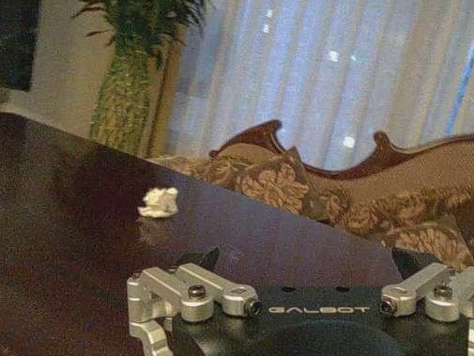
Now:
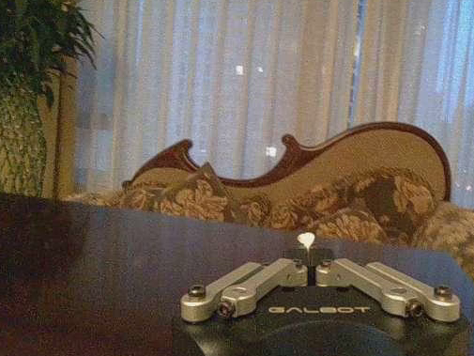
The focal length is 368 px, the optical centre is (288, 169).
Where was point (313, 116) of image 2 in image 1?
[409, 115]
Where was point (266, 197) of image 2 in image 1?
[347, 193]
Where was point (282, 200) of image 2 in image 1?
[363, 199]
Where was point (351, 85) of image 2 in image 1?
[458, 89]
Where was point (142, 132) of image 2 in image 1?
[234, 106]
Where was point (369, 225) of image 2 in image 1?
[456, 246]
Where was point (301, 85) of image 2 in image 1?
[402, 80]
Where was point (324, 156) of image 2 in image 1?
[416, 161]
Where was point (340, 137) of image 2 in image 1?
[437, 144]
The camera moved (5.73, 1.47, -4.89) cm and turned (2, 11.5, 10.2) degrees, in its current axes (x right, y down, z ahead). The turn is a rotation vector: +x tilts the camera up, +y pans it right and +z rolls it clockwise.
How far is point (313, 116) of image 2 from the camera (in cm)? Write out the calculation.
Same point in image 1: (409, 115)
Lens distortion: small
Corrected for the turn = (409, 115) rotated by (-2, -11.5, -10.2) degrees = (322, 117)
Parallax in x = 322 - 313 = 9 px, too small to triangulate
Estimated depth: about 250.0 cm
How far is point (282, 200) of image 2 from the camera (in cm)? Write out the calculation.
Same point in image 1: (363, 199)
Lens distortion: small
Corrected for the turn = (363, 199) rotated by (-2, -11.5, -10.2) degrees = (294, 204)
Parallax in x = 294 - 282 = 12 px
Pixels from centre = 294 - 288 = 6 px
Depth = (focal length * move right - pixels from centre * move ahead) / parallax = (368 * 5.73 - 6 * (-4.89)) / 12 = (2108.64 - (-29.34)) / 12 = 2137.98 / 12 = 178.2 cm
